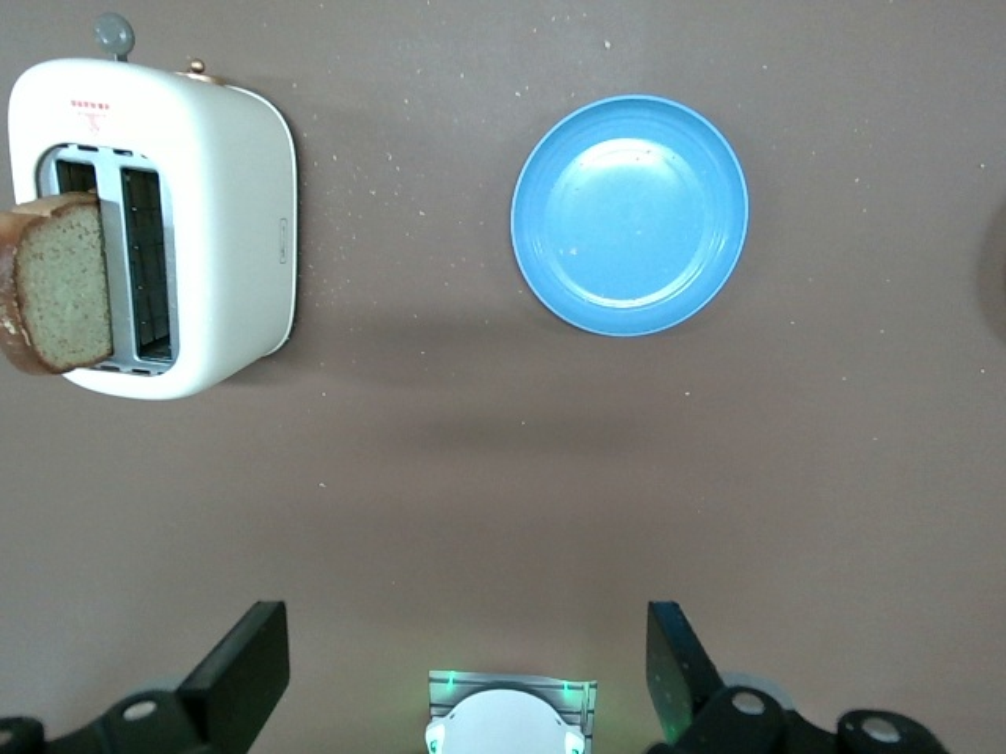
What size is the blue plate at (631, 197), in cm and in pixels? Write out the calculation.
True size ≈ 19.7 cm
Edge pixels: (629, 96), (629, 335)
Apparent size = 335 - 96 = 239 px
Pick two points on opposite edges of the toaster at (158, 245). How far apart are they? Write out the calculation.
True size ≈ 21.5 cm
Edge pixels: (147, 68), (168, 398)
Apparent size = sqrt((168 - 147)^2 + (398 - 68)^2) = 331 px
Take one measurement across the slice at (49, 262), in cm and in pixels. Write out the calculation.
True size ≈ 10.5 cm
Edge pixels: (45, 198), (58, 372)
Apparent size = sqrt((58 - 45)^2 + (372 - 198)^2) = 174 px
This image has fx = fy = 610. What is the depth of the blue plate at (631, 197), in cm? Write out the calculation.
Distance = focal length * true size / apparent size = 610 * 19.7 / 239 = 50.3 cm
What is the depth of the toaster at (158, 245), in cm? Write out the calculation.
Distance = focal length * true size / apparent size = 610 * 21.5 / 331 = 39.6 cm
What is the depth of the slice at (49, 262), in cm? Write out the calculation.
Distance = focal length * true size / apparent size = 610 * 10.5 / 174 = 36.8 cm
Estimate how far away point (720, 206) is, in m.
0.515
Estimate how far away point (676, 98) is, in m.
0.504
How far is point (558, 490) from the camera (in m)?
0.624
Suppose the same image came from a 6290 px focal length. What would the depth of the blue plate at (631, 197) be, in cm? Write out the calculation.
Distance = focal length * true size / apparent size = 6290 * 19.7 / 239 = 518.5 cm
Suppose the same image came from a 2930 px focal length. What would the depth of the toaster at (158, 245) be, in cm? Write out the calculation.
Distance = focal length * true size / apparent size = 2930 * 21.5 / 331 = 190.3 cm
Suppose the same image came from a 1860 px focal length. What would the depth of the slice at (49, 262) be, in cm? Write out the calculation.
Distance = focal length * true size / apparent size = 1860 * 10.5 / 174 = 112.2 cm
